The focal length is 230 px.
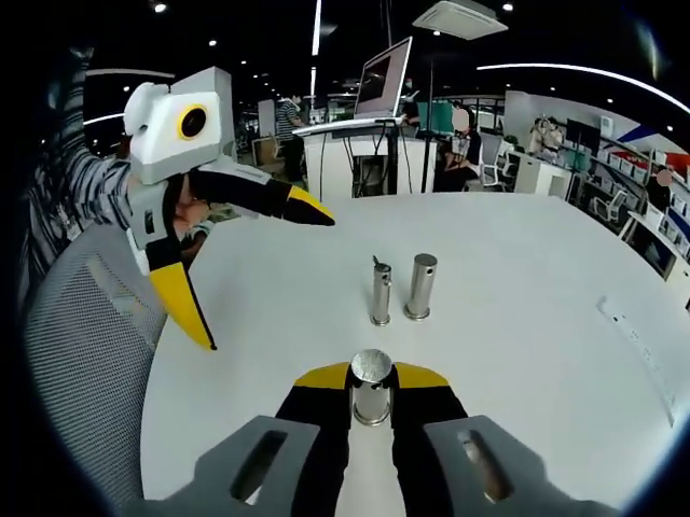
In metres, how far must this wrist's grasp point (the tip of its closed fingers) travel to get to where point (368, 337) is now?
0.071

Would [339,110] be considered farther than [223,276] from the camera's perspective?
Yes

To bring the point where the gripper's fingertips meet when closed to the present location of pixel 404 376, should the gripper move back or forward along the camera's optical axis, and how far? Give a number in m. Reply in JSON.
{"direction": "back", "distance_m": 0.030}

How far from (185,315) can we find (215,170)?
119 mm

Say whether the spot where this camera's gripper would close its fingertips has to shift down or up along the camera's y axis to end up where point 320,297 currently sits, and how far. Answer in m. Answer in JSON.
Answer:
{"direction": "up", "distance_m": 0.026}

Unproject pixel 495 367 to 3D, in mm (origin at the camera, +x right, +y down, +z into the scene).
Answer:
(119, 90, 158)

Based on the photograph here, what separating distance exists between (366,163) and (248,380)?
106.54 inches

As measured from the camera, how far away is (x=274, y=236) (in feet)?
1.166

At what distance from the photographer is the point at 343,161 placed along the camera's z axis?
6.048 ft

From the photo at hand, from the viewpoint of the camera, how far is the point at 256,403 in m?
0.140

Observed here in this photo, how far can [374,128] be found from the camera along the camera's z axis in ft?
1.608

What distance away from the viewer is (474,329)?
0.197 metres

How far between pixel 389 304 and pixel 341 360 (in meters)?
0.080

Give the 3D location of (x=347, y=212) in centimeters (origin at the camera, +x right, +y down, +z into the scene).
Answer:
(-2.1, -9.6, 42.0)

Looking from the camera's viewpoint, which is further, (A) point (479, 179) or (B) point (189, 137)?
(A) point (479, 179)

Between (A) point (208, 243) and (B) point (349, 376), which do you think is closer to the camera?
(B) point (349, 376)

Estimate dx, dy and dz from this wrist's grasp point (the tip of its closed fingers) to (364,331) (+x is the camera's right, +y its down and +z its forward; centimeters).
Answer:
(0.2, -0.1, 7.7)

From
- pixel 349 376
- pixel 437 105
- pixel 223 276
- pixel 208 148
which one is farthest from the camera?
pixel 437 105

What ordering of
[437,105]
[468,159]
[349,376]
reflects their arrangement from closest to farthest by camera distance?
[349,376] < [437,105] < [468,159]

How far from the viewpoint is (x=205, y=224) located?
0.813 m

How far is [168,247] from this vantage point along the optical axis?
10.3cm

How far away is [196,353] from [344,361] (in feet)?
0.485

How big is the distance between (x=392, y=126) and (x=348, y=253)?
1.140 feet

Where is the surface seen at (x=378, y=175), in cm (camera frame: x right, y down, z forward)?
(24.3, -108.1, 261.3)

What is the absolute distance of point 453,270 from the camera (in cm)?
27.2

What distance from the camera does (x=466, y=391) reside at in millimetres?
145

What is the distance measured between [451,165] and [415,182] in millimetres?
494
